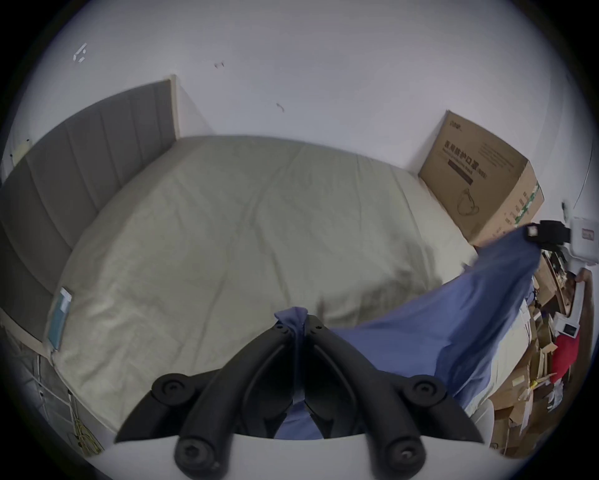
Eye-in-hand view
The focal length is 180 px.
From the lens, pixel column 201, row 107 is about 25.9 in away.
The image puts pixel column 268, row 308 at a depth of 11.1 in.
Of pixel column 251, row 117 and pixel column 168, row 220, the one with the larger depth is pixel column 251, row 117.
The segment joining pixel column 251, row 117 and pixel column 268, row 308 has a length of 35.2 in.
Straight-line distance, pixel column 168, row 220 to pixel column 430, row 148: 53.1 in.
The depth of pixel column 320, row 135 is 32.6 in.
